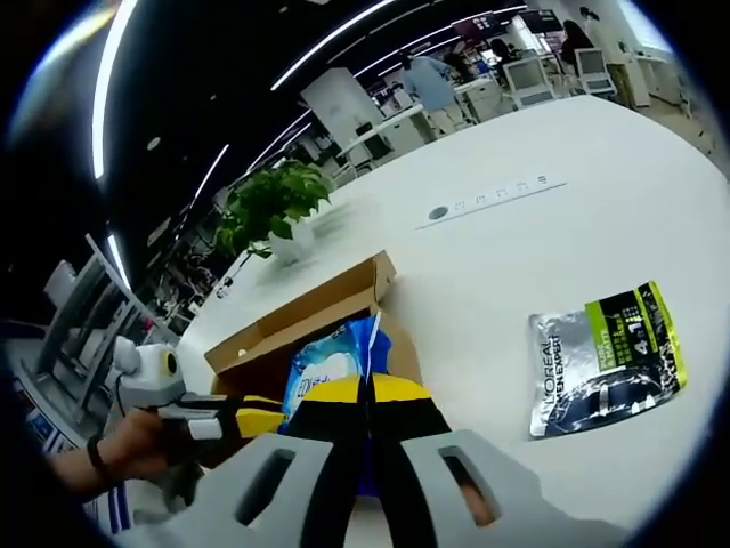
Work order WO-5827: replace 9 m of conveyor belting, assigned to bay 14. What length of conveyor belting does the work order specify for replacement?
The work order specifies 9 m of conveyor belting.

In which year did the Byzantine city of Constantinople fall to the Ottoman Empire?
Constantinople fell to the Ottoman Empire in 1453.

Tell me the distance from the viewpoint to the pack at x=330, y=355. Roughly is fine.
The depth is 0.16 m.

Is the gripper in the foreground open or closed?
The gripper is closed, with its jaws brought together at the blue package.

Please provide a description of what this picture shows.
The picture shows a gripper with yellow-tipped jaws at a blue package by an open cardboard box on a white table, with a L'Oréal packet, a green plant and an office with people in the background.

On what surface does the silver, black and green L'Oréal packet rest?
The packet rests on the white table.

